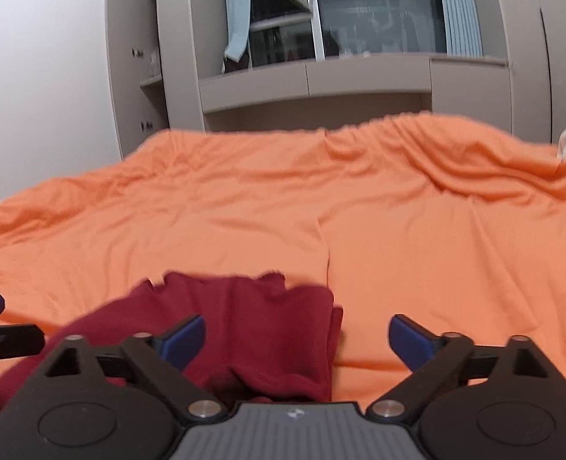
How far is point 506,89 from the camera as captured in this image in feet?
4.038

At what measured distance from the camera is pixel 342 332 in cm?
27.4

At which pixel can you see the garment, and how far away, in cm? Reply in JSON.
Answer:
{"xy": [252, 329], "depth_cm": 24.6}

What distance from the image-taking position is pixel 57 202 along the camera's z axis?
2.470 ft

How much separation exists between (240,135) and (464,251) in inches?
39.45

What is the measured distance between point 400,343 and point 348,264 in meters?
0.276

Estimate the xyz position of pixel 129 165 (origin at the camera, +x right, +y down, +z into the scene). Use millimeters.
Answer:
(-576, -245, 1056)

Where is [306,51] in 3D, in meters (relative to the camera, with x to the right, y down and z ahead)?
(0.166, -1.399, 2.160)

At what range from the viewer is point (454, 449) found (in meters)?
0.038

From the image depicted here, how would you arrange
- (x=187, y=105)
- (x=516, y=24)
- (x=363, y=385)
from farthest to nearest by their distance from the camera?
1. (x=187, y=105)
2. (x=516, y=24)
3. (x=363, y=385)

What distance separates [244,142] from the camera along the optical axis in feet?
3.665

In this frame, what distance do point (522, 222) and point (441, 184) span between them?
0.272 m

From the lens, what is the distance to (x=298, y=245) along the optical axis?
458 mm

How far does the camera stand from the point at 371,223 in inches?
19.46

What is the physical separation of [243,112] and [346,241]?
168.1 centimetres

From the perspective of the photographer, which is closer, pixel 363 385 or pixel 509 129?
pixel 363 385

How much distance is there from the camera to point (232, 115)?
6.340 ft

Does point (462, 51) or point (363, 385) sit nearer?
point (363, 385)
